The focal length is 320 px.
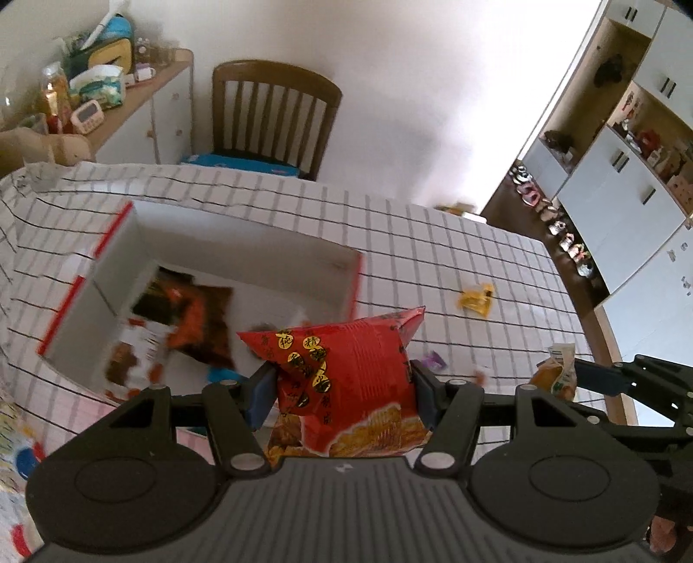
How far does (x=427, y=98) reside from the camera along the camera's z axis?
0.940 metres

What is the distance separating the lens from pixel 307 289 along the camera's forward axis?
0.385 m

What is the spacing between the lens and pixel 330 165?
1.179 meters

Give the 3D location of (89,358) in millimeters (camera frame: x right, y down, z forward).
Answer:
(-272, 75, 263)

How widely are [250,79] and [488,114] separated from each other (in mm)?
829

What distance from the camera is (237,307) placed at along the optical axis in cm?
37.1

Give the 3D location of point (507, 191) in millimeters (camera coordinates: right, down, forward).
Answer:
(1316, -780, 2279)

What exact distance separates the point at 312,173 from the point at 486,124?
66.9cm

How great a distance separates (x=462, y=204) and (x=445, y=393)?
139.4 centimetres

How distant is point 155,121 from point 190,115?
11.15 inches

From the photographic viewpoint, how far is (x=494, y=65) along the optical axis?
0.802 m

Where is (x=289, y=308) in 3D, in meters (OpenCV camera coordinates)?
(-0.065, 0.023, 0.387)

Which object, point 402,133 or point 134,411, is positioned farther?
point 402,133

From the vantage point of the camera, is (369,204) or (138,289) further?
(369,204)

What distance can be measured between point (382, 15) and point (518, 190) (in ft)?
6.746

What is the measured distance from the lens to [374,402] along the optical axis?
117 mm

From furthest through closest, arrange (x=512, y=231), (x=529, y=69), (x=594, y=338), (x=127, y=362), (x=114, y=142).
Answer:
(x=512, y=231) > (x=594, y=338) > (x=529, y=69) > (x=114, y=142) > (x=127, y=362)

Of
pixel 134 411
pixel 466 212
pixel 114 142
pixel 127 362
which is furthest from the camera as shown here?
pixel 466 212

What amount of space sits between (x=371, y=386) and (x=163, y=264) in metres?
0.359

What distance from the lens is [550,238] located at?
6.717 feet

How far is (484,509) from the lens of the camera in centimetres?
4.4

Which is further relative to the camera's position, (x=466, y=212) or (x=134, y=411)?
(x=466, y=212)

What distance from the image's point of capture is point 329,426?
11.7 cm
